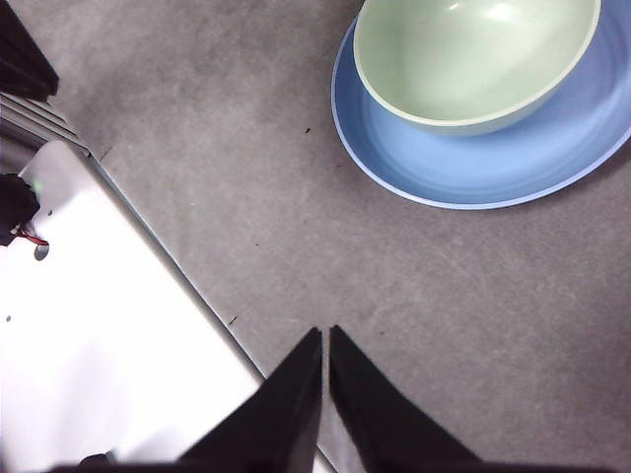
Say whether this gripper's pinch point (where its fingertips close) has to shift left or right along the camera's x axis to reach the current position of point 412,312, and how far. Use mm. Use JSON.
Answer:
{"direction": "right", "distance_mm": 56}

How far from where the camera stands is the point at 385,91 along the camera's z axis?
0.30 meters

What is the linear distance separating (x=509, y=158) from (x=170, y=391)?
28.8cm

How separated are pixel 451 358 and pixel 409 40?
0.740 feet

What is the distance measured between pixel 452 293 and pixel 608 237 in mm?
91

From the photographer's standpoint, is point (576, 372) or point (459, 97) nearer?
point (576, 372)

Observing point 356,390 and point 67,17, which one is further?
point 67,17

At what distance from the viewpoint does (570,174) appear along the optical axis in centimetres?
26.1

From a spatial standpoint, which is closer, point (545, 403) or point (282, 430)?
point (282, 430)

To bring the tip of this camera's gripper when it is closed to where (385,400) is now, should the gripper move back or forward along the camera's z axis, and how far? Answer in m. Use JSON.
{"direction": "back", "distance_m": 0.041}

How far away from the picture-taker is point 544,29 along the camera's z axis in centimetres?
28.5

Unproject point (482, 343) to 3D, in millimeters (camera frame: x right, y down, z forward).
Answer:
(94, 64, 264)

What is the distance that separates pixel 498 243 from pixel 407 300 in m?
0.07

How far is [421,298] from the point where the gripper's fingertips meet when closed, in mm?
173

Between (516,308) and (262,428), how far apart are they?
223 millimetres

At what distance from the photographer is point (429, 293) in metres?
0.28

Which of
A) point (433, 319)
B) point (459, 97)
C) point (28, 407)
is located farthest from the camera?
point (28, 407)

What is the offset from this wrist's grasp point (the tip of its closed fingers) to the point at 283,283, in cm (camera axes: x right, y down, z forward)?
(-3.0, 0.6, 20.1)

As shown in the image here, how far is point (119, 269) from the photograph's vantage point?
382 mm

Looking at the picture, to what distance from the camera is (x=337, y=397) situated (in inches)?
3.99

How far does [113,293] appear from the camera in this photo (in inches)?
14.86

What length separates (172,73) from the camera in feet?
1.39

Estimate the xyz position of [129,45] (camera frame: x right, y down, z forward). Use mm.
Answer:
(-198, -194, 458)

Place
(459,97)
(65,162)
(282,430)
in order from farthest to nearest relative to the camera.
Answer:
(65,162) → (459,97) → (282,430)

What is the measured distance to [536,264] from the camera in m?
0.26

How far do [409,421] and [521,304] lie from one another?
0.21 metres

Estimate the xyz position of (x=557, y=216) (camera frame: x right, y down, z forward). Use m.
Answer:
(0.139, -0.011, 0.264)
